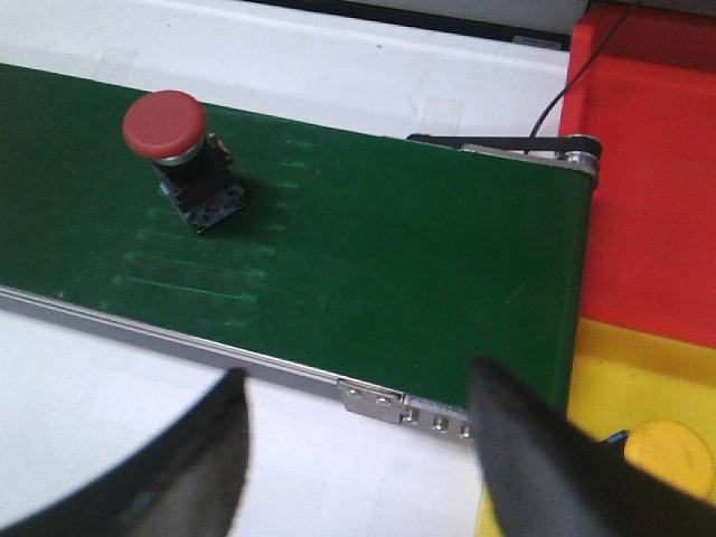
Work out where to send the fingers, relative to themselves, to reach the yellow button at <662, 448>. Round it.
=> 0.13 meters to the right, 0.09 meters down and 0.10 meters forward to reach the yellow button at <662, 448>.
